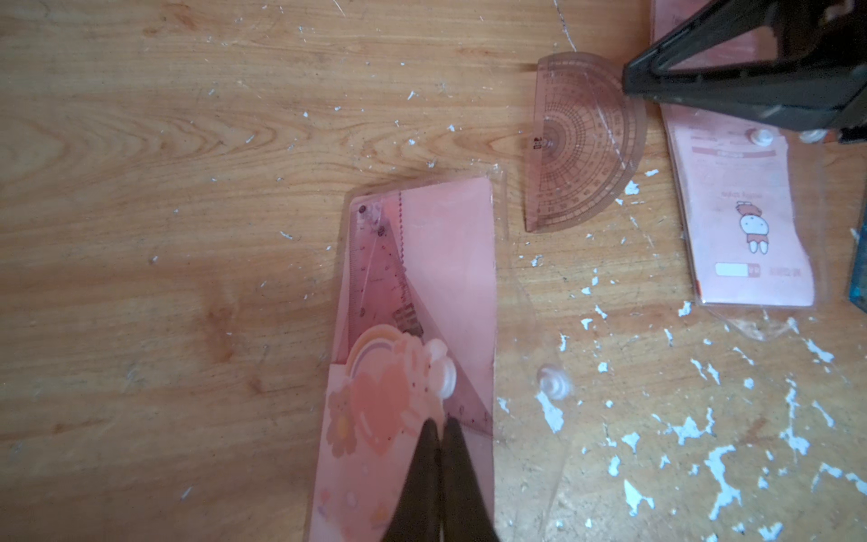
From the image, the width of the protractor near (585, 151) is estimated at 3 in.
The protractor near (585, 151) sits 8 in from the camera.
